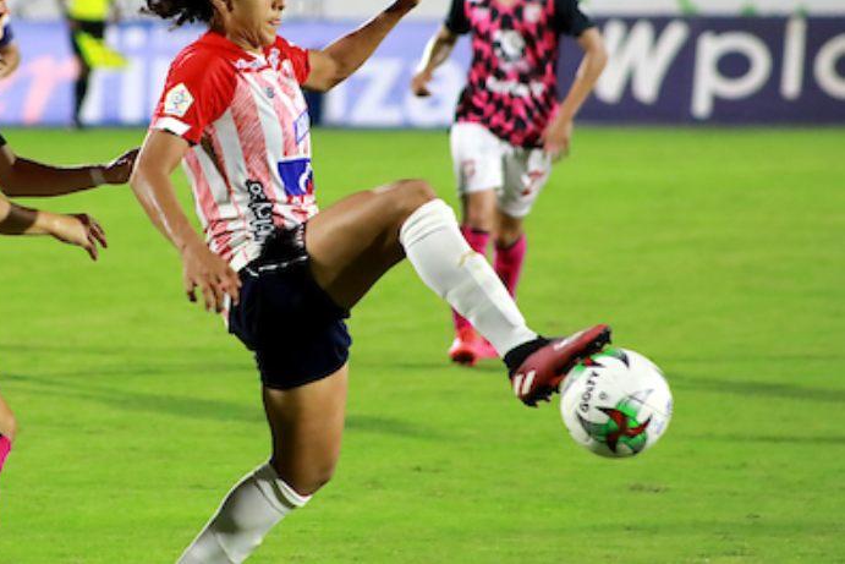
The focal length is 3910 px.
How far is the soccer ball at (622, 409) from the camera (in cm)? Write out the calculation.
Endpoints: (559, 402), (673, 402)
Real span ≈ 28.8 cm
Apparent span = 673 − 559 = 114 px
Depth = focal length × real span ÷ apparent span = 3910 × 28.8 ÷ 114 = 987.8 cm
